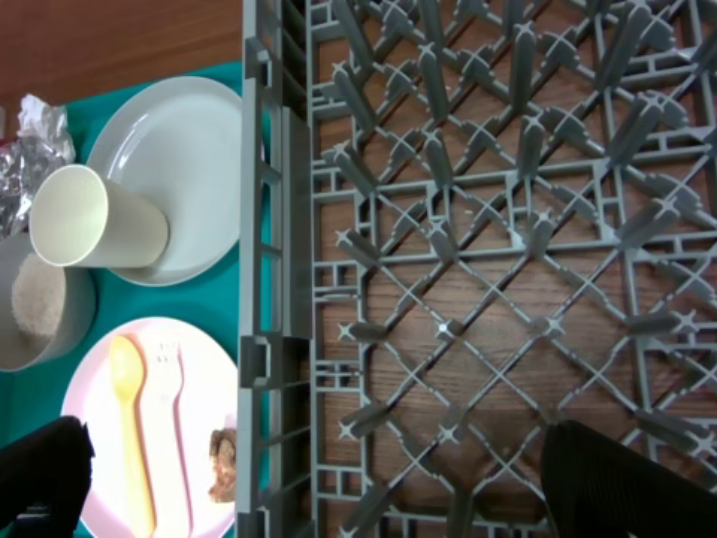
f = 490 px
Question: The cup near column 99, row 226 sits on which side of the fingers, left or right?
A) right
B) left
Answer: B

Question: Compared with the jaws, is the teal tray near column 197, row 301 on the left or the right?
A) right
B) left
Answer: B

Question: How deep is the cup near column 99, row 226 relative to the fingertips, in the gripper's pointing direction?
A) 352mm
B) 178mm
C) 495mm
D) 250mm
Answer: D

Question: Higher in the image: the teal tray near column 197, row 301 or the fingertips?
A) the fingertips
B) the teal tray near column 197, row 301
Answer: B

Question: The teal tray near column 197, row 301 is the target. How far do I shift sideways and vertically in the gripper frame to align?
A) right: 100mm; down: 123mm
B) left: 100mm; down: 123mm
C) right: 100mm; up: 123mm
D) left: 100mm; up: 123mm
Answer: B

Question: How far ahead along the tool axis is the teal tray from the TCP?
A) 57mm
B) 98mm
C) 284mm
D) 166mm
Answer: C

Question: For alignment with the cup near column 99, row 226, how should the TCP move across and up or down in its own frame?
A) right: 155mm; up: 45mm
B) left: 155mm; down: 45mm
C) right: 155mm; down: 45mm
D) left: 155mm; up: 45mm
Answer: B

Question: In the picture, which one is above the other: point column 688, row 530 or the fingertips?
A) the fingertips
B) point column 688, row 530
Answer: A

